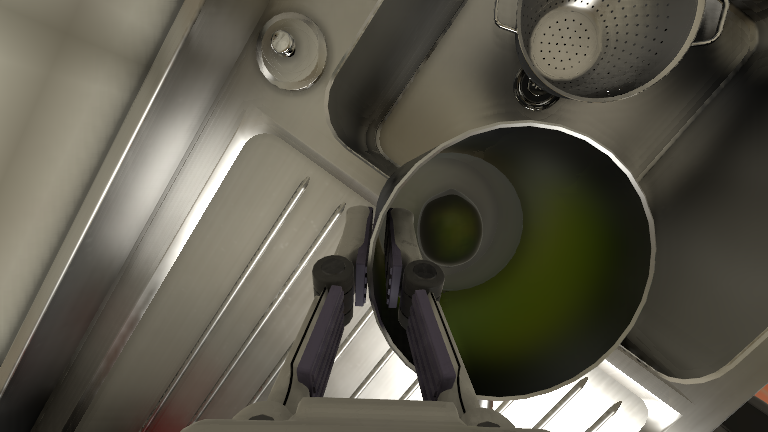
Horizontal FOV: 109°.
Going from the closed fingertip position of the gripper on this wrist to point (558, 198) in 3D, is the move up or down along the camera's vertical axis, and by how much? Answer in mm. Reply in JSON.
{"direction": "up", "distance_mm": 23}

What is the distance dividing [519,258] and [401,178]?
13.1cm

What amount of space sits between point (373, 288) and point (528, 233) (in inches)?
5.22

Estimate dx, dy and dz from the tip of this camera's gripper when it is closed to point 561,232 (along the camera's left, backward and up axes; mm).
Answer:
(-102, -21, 4)

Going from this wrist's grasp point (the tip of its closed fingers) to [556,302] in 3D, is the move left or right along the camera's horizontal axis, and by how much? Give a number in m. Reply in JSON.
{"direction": "right", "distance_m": 0.094}

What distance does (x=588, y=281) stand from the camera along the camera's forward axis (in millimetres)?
136

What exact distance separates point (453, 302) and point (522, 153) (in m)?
0.11

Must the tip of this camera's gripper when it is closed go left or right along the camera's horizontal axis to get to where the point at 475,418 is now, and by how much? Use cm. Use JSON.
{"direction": "right", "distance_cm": 2.3}

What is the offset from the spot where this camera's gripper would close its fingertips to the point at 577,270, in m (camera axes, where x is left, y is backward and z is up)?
(-0.102, -0.008, -0.015)

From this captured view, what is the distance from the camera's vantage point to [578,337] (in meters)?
0.13

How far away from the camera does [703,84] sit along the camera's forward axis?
489mm

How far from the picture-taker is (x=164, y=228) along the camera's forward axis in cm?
30.0

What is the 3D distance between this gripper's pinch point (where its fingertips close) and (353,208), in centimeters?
2.1

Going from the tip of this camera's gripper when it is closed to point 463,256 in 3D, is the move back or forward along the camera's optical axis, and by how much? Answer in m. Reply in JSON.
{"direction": "forward", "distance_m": 0.061}

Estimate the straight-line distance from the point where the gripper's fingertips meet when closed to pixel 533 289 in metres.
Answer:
0.10

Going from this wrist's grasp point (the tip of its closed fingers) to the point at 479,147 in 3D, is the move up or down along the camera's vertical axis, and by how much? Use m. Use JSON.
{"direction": "up", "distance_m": 0.052}

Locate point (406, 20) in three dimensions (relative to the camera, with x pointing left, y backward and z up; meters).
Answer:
(-0.027, -0.330, 0.230)

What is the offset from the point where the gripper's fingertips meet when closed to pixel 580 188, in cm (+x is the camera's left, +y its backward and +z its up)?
(-9.5, 0.5, 2.6)

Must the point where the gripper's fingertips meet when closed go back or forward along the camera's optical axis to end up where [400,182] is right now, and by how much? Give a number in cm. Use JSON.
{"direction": "back", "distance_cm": 3.6}

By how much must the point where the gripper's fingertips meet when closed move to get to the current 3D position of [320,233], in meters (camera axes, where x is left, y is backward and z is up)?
(0.064, -0.156, -0.005)
